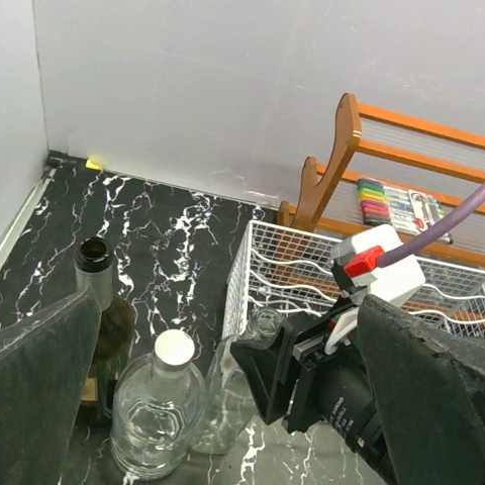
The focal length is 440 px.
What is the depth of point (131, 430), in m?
0.40
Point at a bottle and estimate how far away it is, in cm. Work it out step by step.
Position in the image: (159, 406)
Endpoints: (115, 401), (202, 408)
Span in pixels = √((202 - 115)² + (408 - 401)²) = 87 px
Real span ≈ 8.4 cm
Distance from the camera = focal length × real span / span in pixels = 440 × 8.4 / 87 = 42.5 cm
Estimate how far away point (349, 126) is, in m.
0.52
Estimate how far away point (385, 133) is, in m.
0.55
